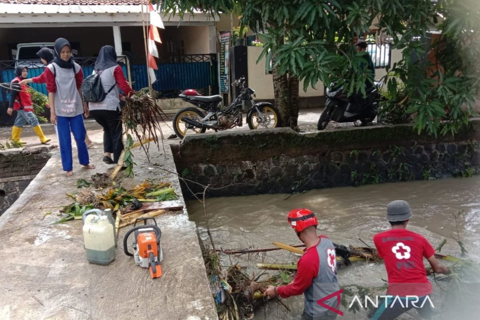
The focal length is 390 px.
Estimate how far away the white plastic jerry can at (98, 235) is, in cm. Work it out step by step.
Endpoints: (96, 213), (101, 265)
Physical size ≈ 39.5 cm
Size in the image = √((101 - 96)² + (265 - 213)²) = 52 px
Distance from the camera = focal length · physical size / size in the image = 390 · 39.5 / 52 = 296.2 cm
